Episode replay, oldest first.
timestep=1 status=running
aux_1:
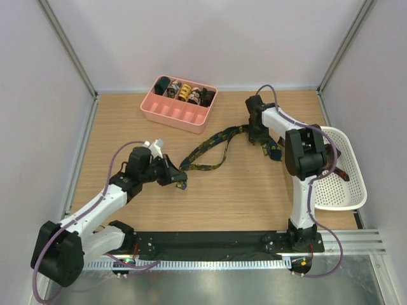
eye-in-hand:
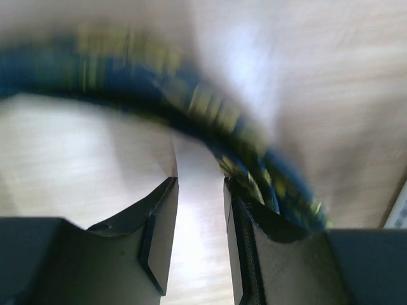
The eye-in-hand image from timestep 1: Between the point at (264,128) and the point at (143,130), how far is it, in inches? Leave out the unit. 2.7
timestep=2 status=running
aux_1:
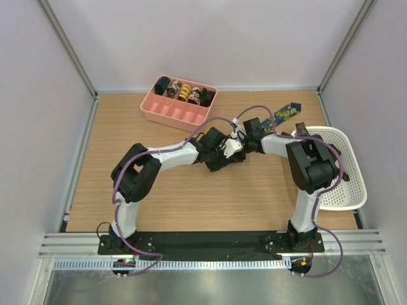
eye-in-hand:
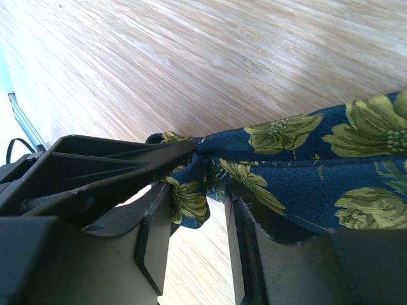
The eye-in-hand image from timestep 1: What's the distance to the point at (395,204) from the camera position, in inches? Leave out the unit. 7.0
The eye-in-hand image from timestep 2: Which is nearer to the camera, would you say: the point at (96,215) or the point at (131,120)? point at (96,215)
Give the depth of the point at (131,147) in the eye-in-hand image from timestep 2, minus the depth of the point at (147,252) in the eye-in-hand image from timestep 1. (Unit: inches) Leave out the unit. 3.4
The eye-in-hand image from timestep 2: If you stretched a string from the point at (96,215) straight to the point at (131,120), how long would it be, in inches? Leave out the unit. 5.1
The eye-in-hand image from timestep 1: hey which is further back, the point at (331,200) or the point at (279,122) point at (331,200)
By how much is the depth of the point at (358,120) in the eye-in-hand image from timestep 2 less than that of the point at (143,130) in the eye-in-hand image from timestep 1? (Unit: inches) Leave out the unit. 1.9
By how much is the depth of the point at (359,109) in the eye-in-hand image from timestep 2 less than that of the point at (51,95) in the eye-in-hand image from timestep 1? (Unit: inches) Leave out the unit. 1.3
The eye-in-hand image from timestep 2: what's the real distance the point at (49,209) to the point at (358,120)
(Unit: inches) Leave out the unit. 4.6
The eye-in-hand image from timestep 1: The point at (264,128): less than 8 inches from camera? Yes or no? Yes
